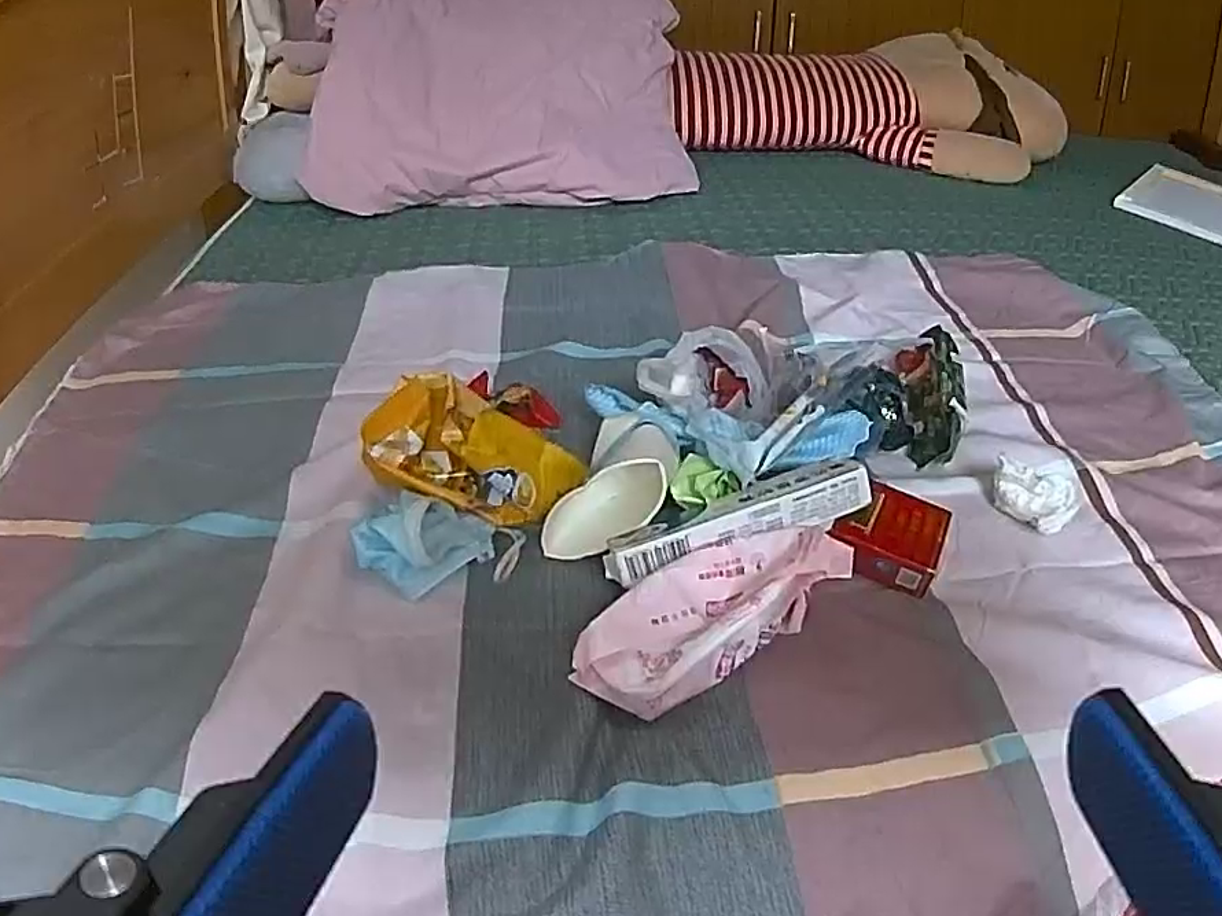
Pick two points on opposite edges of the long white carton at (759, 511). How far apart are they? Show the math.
True size ~ 13.9 cm
Opposite edges: (604, 559), (868, 479)
Apparent size = sqrt((868 - 604)**2 + (559 - 479)**2) = 276 px
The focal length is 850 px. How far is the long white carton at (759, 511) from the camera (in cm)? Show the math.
Depth = focal length * true size / apparent size = 850 * 13.9 / 276 = 42.8 cm
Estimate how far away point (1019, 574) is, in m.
0.474
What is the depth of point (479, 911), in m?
0.290
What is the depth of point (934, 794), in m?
0.350
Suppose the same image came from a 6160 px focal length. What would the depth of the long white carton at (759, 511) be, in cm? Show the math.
Depth = focal length * true size / apparent size = 6160 * 13.9 / 276 = 310.2 cm
